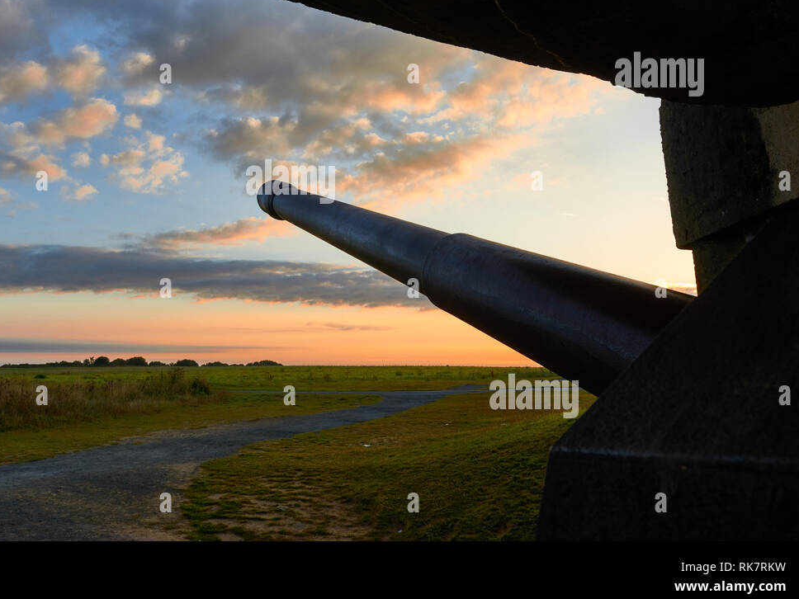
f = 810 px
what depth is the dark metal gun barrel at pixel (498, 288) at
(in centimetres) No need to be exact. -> Approx. 482 cm
